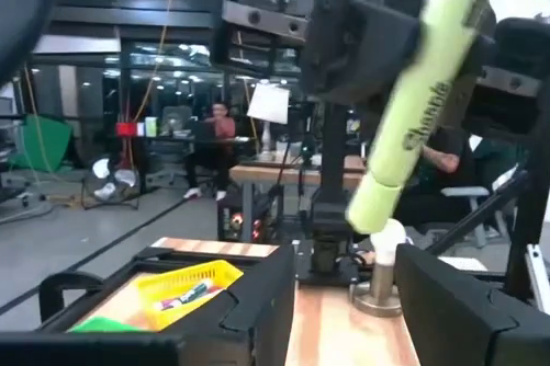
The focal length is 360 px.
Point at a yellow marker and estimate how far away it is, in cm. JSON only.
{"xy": [427, 92], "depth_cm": 11.9}
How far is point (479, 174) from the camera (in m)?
2.152
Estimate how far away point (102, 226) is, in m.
3.463
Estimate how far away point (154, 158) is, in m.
4.686
